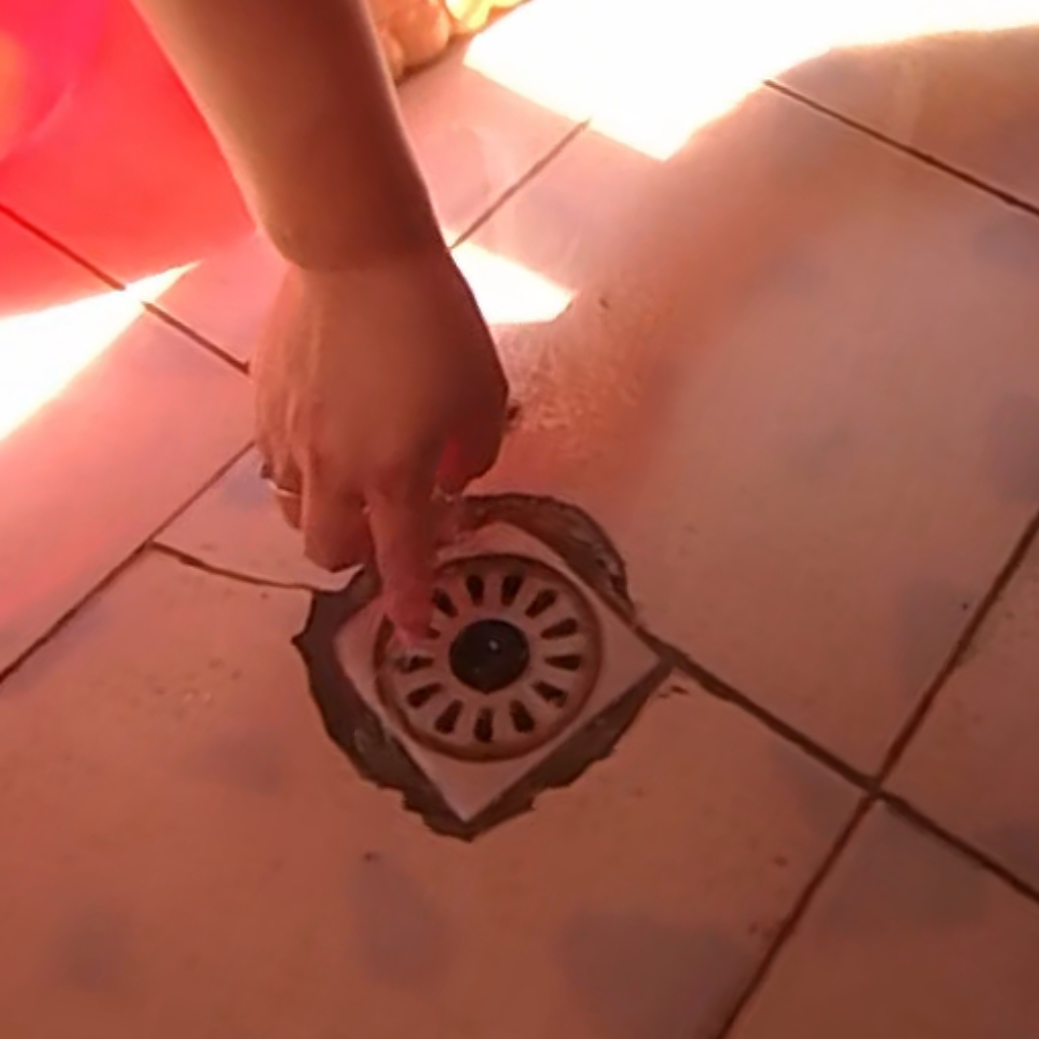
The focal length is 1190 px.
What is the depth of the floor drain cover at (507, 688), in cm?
47.2
